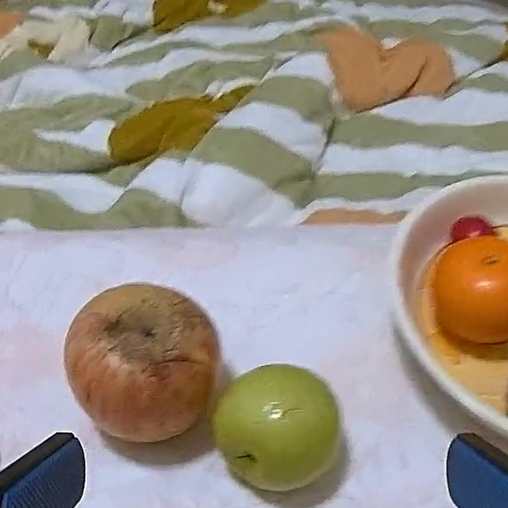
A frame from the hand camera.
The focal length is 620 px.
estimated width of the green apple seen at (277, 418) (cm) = 5.2
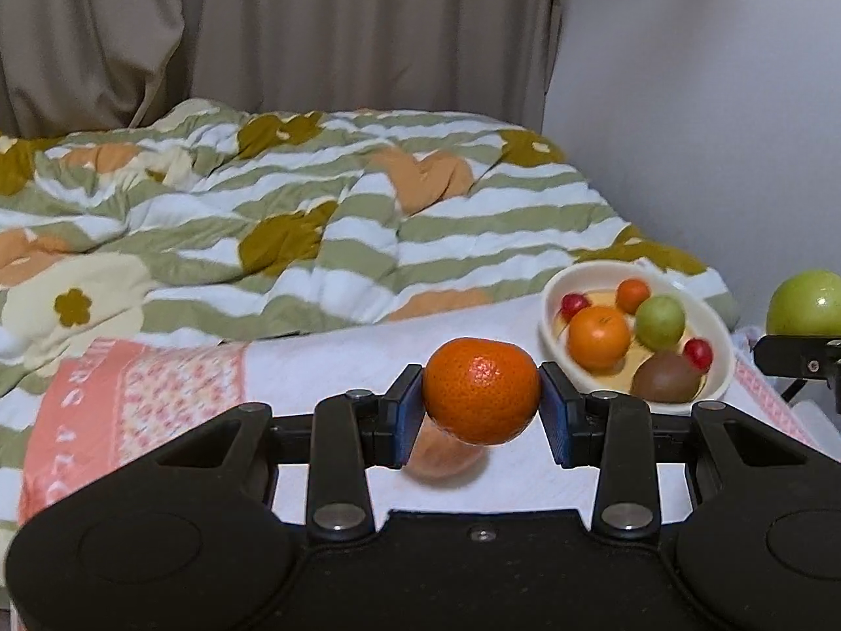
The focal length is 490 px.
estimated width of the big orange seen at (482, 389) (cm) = 3.3
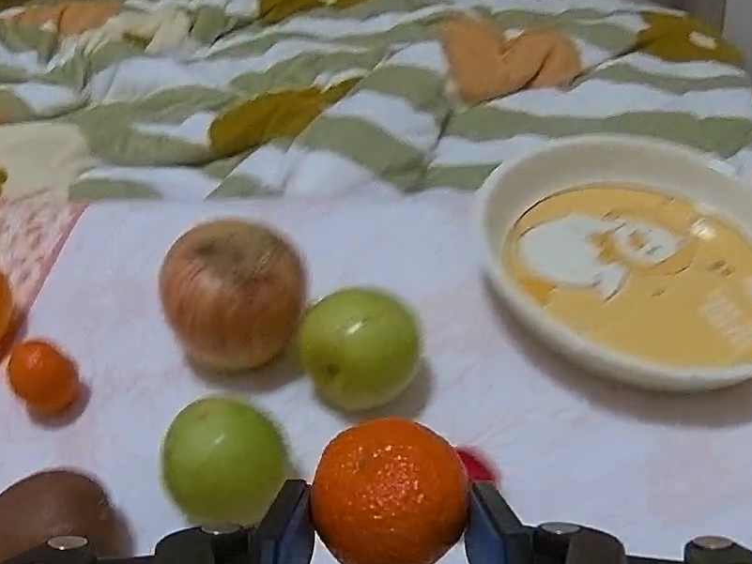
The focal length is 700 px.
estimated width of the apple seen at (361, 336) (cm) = 5.3
